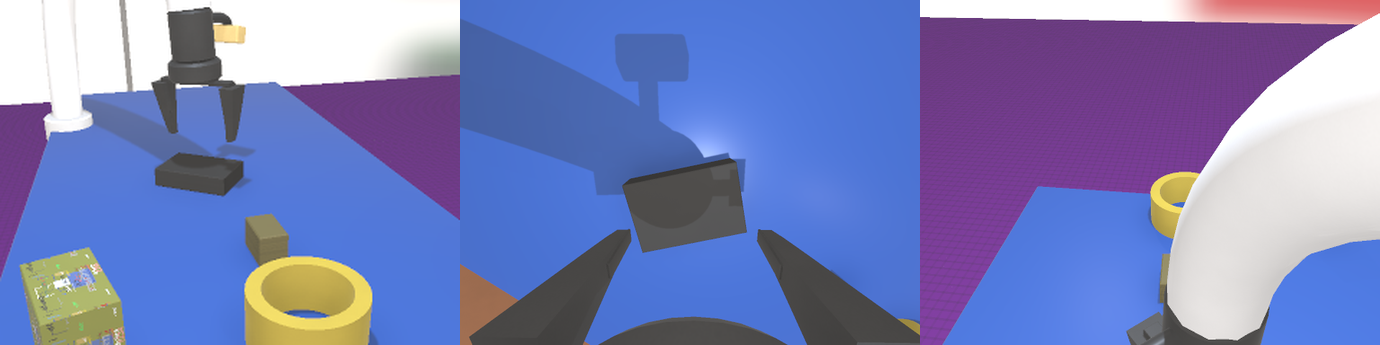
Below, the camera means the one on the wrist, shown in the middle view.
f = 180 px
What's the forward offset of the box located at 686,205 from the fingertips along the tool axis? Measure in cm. 4.2cm.
